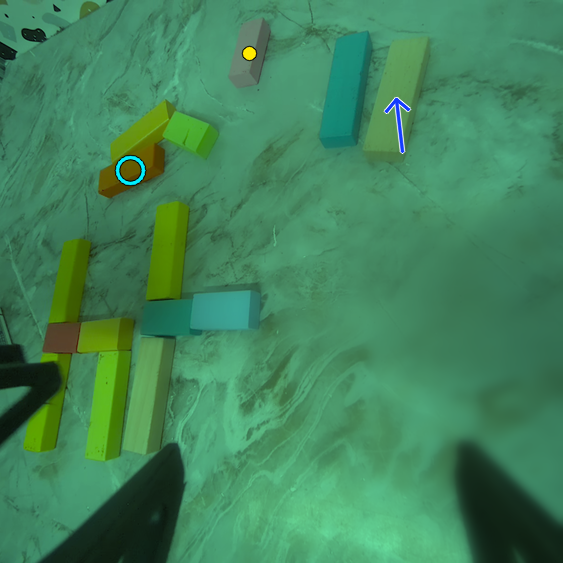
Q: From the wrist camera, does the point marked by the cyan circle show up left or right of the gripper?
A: Left, no doubt.
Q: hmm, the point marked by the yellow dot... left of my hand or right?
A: Pretty sure it's left.
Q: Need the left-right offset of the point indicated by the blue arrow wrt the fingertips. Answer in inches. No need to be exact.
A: From here, 2 in to the right.
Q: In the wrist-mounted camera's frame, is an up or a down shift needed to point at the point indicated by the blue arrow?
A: Go up to aim at the point indicated by the blue arrow.
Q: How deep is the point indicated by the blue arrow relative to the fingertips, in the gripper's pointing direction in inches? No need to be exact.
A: 8 in along the approach axis.
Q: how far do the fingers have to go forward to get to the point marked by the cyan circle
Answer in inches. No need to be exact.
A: Approximately 12 in.
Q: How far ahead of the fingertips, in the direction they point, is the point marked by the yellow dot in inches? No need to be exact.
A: That'd be 12 in.
